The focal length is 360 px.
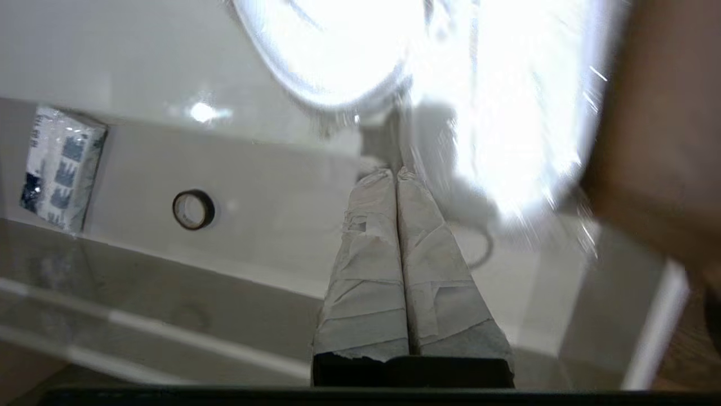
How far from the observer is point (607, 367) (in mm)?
365

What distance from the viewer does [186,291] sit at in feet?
1.808

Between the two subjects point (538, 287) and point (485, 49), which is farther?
point (538, 287)

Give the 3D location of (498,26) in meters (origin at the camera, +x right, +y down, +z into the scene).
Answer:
(0.088, -0.114, 0.230)

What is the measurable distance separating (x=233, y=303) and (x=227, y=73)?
14.19 inches

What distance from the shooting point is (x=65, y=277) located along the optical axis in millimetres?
541

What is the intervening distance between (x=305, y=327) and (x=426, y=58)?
398mm

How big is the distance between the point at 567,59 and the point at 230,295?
0.518 meters

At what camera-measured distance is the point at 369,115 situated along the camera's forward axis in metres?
0.274

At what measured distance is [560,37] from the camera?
8.60 inches

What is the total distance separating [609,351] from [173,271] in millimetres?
605

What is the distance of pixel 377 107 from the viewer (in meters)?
0.269

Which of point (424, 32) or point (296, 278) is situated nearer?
point (424, 32)

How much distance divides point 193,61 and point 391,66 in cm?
17.2

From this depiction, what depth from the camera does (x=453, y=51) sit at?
0.243m

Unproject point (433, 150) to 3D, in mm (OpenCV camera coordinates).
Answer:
(51, -38, 256)

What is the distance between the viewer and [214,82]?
302 mm

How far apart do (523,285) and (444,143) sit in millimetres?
315

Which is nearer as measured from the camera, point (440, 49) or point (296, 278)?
point (440, 49)

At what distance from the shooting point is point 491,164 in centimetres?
24.4

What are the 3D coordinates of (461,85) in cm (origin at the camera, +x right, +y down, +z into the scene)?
(6.8, -8.1, 24.5)
